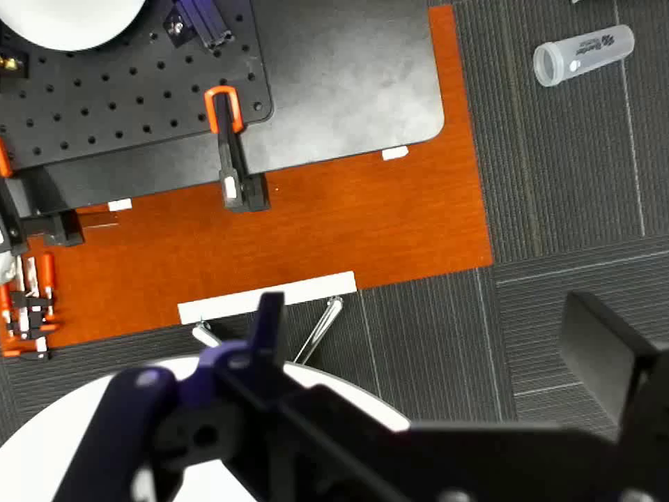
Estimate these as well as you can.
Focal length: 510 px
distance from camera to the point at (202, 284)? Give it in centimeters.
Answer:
about 130.0 centimeters
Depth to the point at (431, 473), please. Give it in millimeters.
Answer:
about 74 millimeters
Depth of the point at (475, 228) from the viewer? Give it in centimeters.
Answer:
about 128.8 centimeters
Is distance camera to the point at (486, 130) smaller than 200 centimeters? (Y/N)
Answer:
Y
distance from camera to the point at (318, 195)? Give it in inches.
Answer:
about 50.1 inches
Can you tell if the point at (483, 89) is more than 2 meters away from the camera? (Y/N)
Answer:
N
